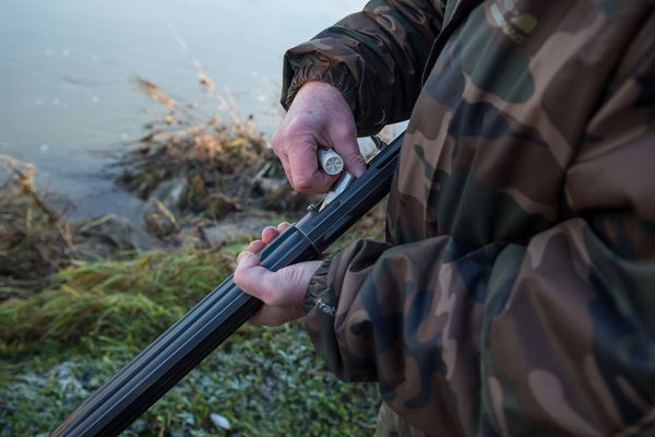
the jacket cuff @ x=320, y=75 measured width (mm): 85
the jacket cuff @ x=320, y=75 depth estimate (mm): 1246
